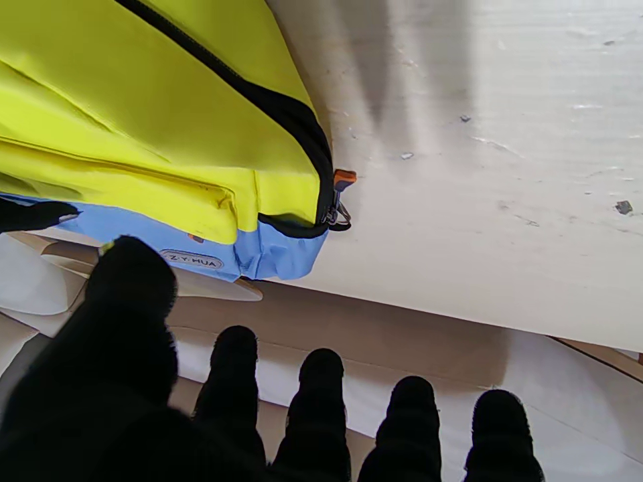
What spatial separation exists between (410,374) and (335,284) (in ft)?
0.522

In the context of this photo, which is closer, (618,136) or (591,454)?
(618,136)

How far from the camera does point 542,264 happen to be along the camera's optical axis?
0.998ft

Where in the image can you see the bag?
(112, 134)

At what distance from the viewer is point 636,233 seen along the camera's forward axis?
0.234 m

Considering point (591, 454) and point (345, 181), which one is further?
point (591, 454)

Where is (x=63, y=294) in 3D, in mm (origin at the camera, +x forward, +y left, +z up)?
(804, 570, -120)

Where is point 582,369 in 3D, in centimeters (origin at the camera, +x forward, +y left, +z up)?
(46.2, -33.6, -16.5)

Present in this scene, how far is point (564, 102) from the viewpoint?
6.73 inches

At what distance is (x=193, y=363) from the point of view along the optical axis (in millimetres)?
632

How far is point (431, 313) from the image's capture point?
52.8cm

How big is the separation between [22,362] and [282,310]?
0.605 meters

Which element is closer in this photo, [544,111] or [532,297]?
[544,111]

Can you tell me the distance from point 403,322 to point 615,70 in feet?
1.396

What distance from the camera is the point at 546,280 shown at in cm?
32.5

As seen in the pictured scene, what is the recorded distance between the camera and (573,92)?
165 mm

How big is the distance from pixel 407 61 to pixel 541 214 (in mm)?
145

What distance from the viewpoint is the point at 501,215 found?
0.858 feet
